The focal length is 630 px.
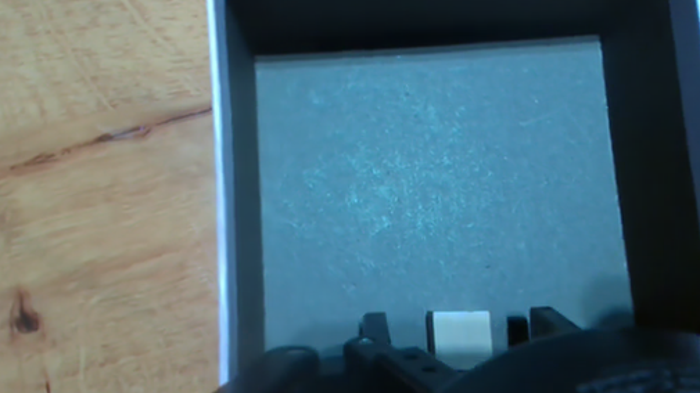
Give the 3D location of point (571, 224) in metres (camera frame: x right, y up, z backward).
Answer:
(0.087, -0.011, -0.247)

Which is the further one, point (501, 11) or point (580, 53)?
point (580, 53)

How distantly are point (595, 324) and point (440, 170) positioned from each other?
0.083 metres

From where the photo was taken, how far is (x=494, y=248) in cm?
24.5

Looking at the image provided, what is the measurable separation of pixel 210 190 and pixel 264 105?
0.134 feet

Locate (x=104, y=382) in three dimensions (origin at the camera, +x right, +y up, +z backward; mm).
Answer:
(-95, -72, -247)

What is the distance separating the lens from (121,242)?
0.828 ft

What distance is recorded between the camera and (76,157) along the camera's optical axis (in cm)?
25.6

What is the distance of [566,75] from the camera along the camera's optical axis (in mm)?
253

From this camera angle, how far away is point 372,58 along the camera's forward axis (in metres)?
0.254

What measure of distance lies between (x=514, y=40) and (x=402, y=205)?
82 mm

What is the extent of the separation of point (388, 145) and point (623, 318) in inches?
4.42

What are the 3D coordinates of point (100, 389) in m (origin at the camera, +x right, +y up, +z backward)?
(-0.097, -0.075, -0.247)

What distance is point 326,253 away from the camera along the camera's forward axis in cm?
24.5

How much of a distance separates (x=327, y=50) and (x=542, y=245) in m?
0.115

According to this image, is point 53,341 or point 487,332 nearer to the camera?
point 487,332

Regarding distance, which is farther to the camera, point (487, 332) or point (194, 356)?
point (194, 356)

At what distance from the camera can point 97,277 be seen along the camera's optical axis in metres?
0.251

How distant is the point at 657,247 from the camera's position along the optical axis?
21.8cm

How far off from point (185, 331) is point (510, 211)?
13.7 cm

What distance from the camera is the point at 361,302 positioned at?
9.56 inches
